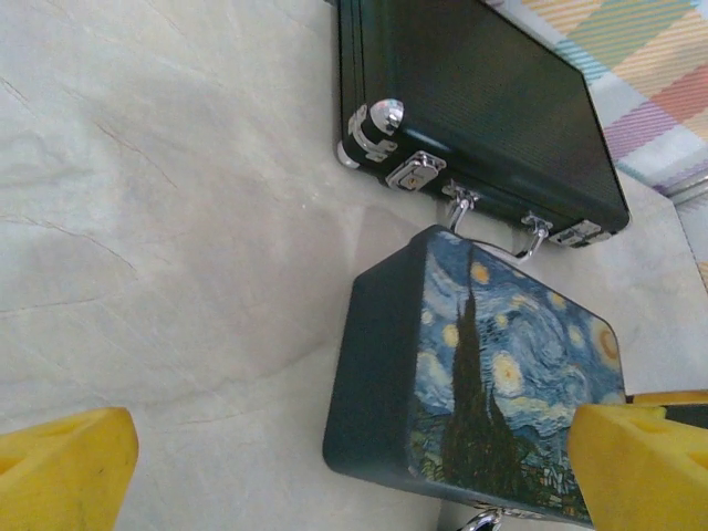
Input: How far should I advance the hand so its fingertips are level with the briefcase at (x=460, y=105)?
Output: 26.2 cm
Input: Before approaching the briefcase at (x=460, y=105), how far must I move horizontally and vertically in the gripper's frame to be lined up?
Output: right 8.1 cm, up 4.0 cm
